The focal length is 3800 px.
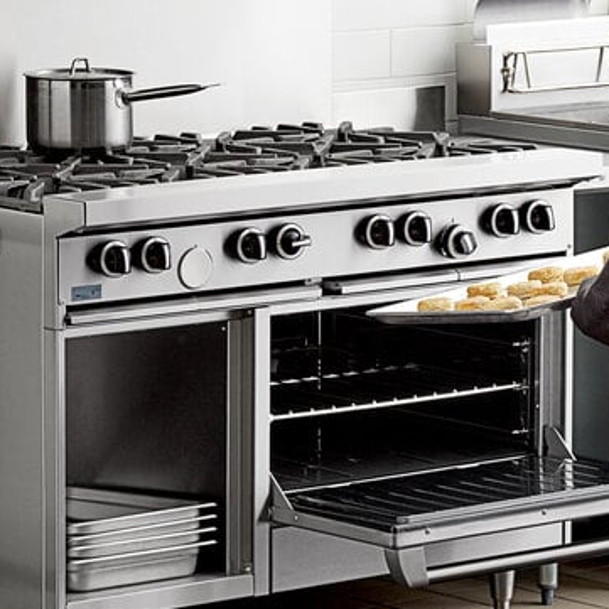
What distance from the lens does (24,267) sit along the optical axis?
23.1 ft

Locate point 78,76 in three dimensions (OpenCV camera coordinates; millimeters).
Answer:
(-457, -461, 7687)

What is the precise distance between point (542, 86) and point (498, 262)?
1449 mm

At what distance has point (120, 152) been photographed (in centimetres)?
780

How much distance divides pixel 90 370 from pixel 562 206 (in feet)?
3.45

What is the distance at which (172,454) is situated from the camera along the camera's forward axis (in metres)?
7.57

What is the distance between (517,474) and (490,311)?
2.86 feet

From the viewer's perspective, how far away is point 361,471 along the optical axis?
7739 millimetres

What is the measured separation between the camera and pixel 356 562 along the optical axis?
763 cm

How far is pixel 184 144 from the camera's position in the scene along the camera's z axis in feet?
26.5

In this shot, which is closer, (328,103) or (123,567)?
(123,567)

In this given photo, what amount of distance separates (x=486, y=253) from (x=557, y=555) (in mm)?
641

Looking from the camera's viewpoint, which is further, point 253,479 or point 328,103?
point 328,103

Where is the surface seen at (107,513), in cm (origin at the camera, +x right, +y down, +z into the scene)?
(-39, 42, 755)

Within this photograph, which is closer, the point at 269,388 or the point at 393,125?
the point at 269,388

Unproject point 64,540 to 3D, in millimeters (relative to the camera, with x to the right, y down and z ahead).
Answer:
(-447, 440, 7088)

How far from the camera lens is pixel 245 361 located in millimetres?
7288

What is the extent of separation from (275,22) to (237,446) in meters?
1.58

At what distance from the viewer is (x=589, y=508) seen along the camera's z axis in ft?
24.8

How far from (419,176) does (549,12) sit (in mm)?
1903

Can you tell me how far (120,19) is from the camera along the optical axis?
827cm
